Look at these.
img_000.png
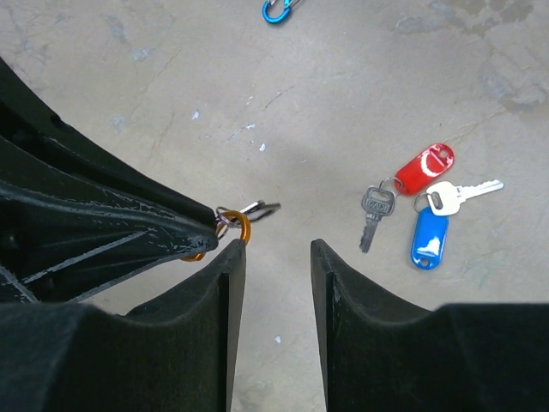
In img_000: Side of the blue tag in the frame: right.
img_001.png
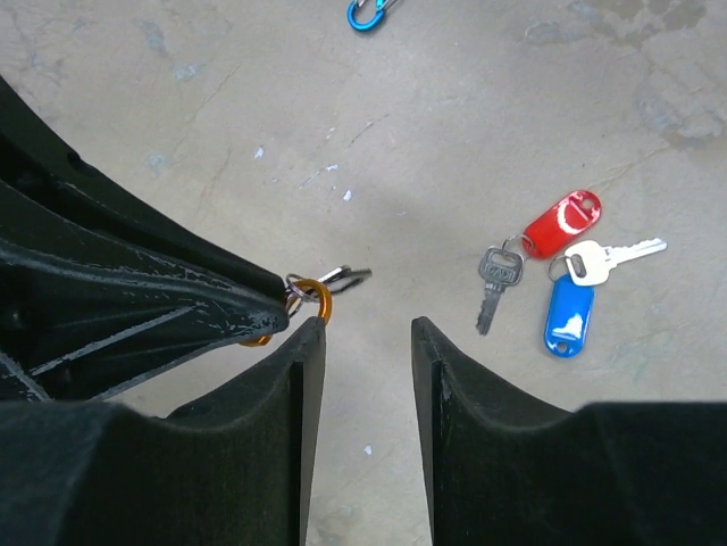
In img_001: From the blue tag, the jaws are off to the left as seen in the photo.
